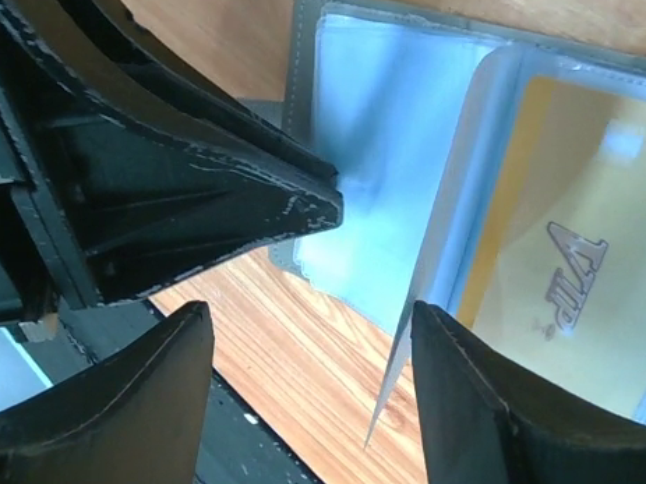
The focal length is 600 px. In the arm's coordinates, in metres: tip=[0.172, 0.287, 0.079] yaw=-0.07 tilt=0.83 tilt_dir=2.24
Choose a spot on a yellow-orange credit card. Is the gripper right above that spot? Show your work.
Yellow-orange credit card: at (627, 177)
Where the gripper would land: (409, 251)
Gap right in the picture ≈ 0.061 m
Gap up in the picture ≈ 0.030 m
Picture right, in the arm's axes = (cos(yaw), sin(yaw)) = (cos(-0.07), sin(-0.07)) = (0.998, -0.070)
Picture up, in the arm's axes = (-sin(yaw), cos(yaw)) = (0.070, 0.998)
Move = gap right × picture right + gap up × picture up = 0.061 × (0.998, -0.070) + 0.030 × (0.070, 0.998) = (0.063, 0.026) m
New position = tip + move = (0.172, 0.287) + (0.063, 0.026) = (0.235, 0.313) m
Distance to move = √(0.063² + 0.026²) = 0.068 m
Lined up (within 0.02 m)? 0.068 ≥ 0.02, so no
